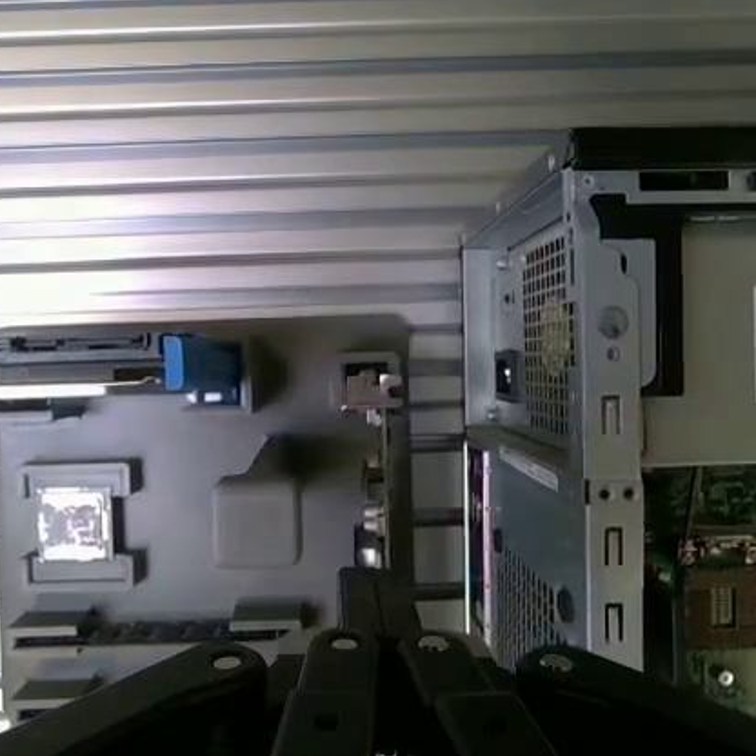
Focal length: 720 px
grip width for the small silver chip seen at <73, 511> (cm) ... 3.7
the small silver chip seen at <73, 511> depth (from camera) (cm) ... 35.8
